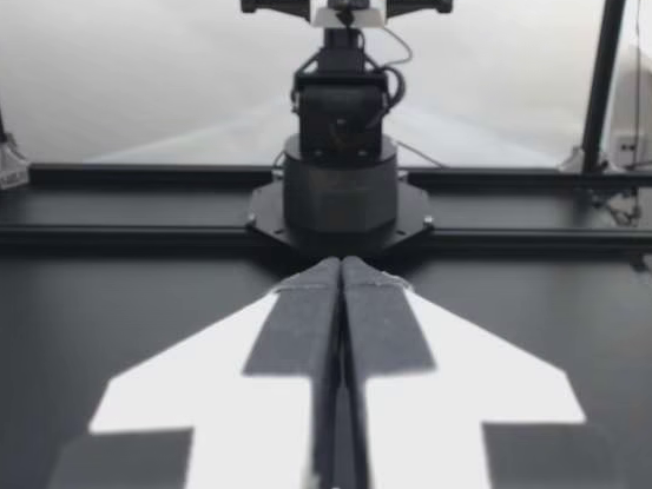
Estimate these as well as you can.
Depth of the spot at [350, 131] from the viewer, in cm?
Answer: 70.6
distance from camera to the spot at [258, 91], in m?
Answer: 1.008
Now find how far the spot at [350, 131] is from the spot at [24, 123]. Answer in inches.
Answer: 21.7
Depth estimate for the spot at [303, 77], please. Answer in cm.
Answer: 67.9
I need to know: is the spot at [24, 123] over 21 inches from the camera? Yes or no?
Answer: Yes.
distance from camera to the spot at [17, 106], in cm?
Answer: 102.7
